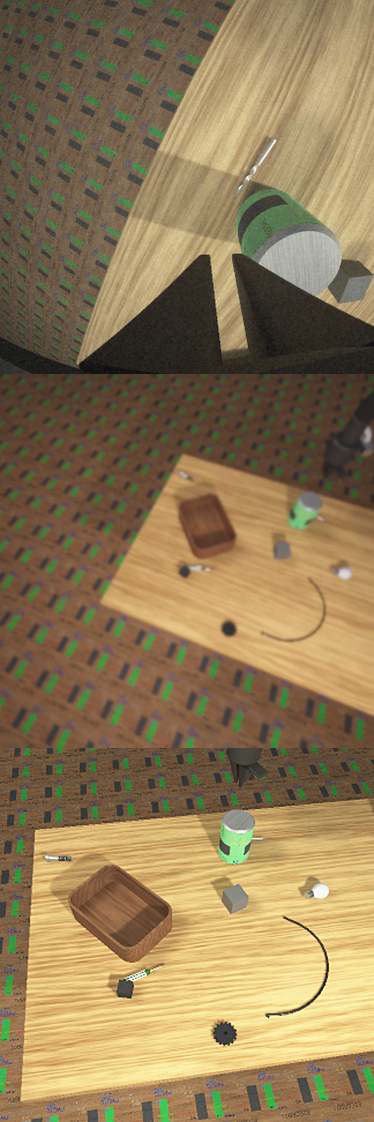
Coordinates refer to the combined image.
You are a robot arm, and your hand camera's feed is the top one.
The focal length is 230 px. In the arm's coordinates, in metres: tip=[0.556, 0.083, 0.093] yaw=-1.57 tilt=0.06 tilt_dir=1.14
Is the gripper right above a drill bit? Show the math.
Drill bit: at (257, 164)
Where the gripper would land: (216, 187)
Error right in the picture: about 0.042 m
Error up in the picture: about 0.027 m
Picture right, in the arm's axes = (cos(yaw), sin(yaw)) = (cos(-1.57), sin(-1.57)) = (0.001, -1.000)
Picture up, in the arm's axes = (-sin(yaw), cos(yaw)) = (1.000, 0.001)
Move = error right * picture right + error up * picture up = 0.042 * (0.001, -1.000) + 0.027 * (1.000, 0.001) = (0.027, -0.042) m
Target = tip + move = (0.556, 0.083) + (0.027, -0.042) = (0.583, 0.041) m
Length of the move = sqrt(0.027^2 + (-0.042)^2) = 0.050 m
Lined up (within 0.02 m)? 0.050 >= 0.02, so no
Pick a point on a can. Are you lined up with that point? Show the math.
Can: at (288, 240)
Where the gripper would land: (216, 187)
Error right in the picture: about 0.046 m
Error up in the picture: about -0.011 m
Picture right, in the arm's axes = (cos(yaw), sin(yaw)) = (cos(-1.57), sin(-1.57)) = (0.001, -1.000)
Picture up, in the arm's axes = (-sin(yaw), cos(yaw)) = (1.000, 0.001)
Move = error right * picture right + error up * picture up = 0.046 * (0.001, -1.000) + (-0.011) * (1.000, 0.001) = (-0.011, -0.046) m
Target = tip + move = (0.556, 0.083) + (-0.011, -0.046) = (0.545, 0.037) m
Length of the move = sqrt((-0.011)^2 + (-0.046)^2) = 0.047 m
Lined up (within 0.02 m)? 0.047 >= 0.02, so no
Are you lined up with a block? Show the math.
Block: at (350, 282)
Where the gripper would land: (216, 187)
Error right in the picture: about 0.165 m
Error up in the picture: about -0.115 m
Picture right, in the arm's axes = (cos(yaw), sin(yaw)) = (cos(-1.57), sin(-1.57)) = (0.001, -1.000)
Picture up, in the arm's axes = (-sin(yaw), cos(yaw)) = (1.000, 0.001)
Move = error right * picture right + error up * picture up = 0.165 * (0.001, -1.000) + (-0.115) * (1.000, 0.001) = (-0.115, -0.165) m
Target = tip + move = (0.556, 0.083) + (-0.115, -0.165) = (0.441, -0.082) m
Length of the move = sqrt((-0.115)^2 + (-0.165)^2) = 0.201 m
Lined up (within 0.02 m)? 0.201 >= 0.02, so no
